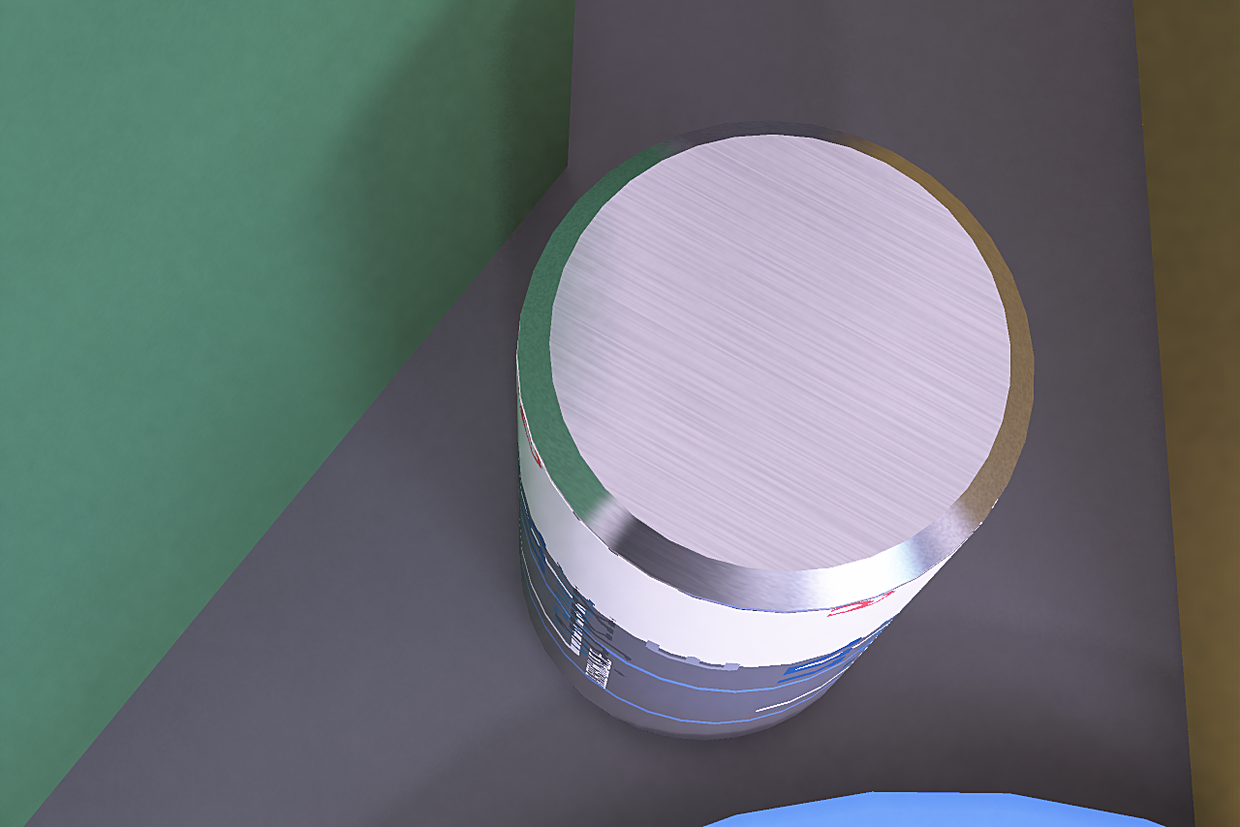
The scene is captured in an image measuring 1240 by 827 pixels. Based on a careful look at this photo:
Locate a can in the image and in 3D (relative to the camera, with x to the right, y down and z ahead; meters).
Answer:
(756, 418), at (0.017, 0.001, 0.233)

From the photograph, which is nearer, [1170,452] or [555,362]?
[555,362]

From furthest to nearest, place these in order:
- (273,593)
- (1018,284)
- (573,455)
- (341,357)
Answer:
(1018,284) > (273,593) > (341,357) > (573,455)

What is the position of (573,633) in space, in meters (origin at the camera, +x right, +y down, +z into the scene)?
(-0.007, 0.035, 0.299)

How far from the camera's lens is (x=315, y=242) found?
0.279 meters

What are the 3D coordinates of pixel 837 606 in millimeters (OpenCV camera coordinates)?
(27, 24, 231)

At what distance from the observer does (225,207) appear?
0.242m

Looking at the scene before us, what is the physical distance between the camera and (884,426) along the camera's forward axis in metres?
0.234

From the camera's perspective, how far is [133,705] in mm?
340

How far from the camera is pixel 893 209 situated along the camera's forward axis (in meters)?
0.243

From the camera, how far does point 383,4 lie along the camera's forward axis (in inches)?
9.68

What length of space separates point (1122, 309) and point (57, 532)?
21.2 cm

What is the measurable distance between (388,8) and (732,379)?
0.067 meters

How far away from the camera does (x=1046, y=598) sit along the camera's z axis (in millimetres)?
354

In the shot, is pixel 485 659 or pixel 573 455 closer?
pixel 573 455

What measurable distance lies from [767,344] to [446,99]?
0.080 meters

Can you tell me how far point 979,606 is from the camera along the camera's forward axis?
35.3cm

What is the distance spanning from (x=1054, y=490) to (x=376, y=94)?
163 millimetres
